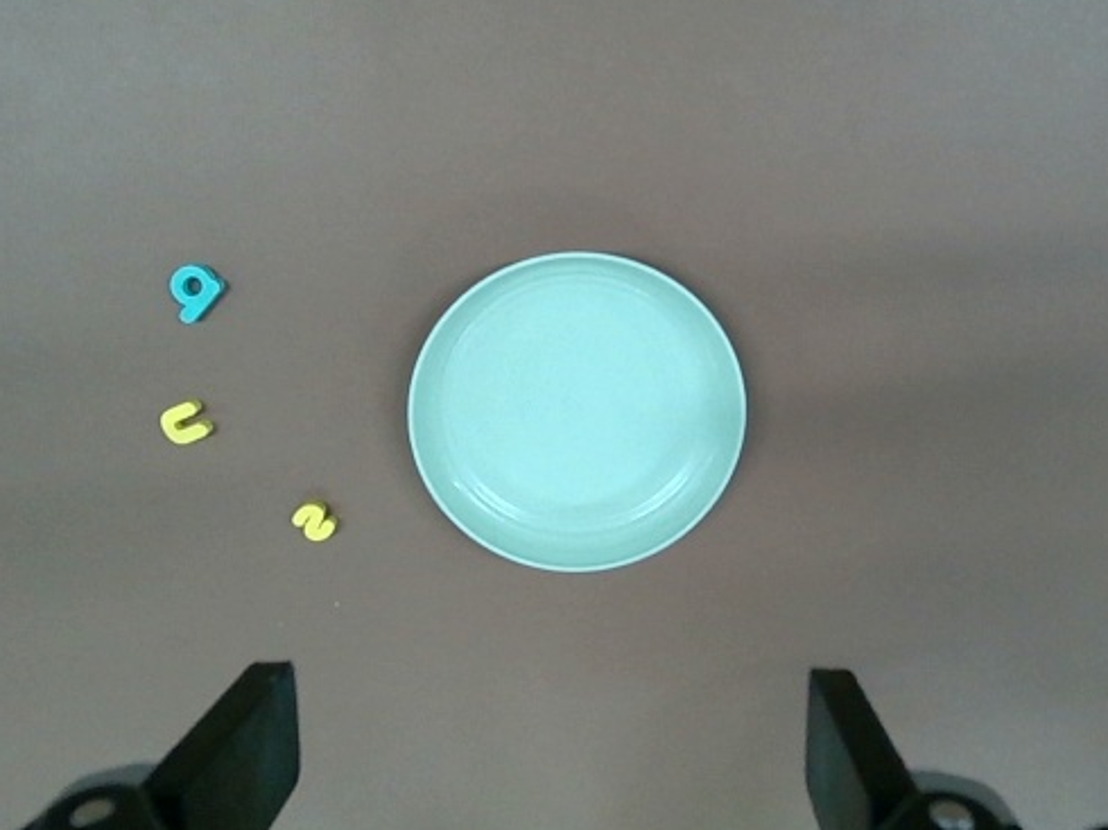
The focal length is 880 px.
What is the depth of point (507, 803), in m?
0.620
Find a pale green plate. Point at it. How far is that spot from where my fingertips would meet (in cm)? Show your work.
Where the fingertips would meet: at (560, 688), depth ≈ 16.4 cm
Pale green plate: at (577, 412), depth ≈ 53.8 cm
Forward = object depth − fingertip depth = 53.8 − 16.4 = 37.4 cm
Right of the fingertips ≈ -1.4 cm
Down from the fingertips ≈ -3.4 cm
Distance = √(forward² + right² + down²) = √(37.4² + (-1.4)² + (-3.4)²) = 37.6 cm
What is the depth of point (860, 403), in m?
0.550
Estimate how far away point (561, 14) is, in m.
0.476
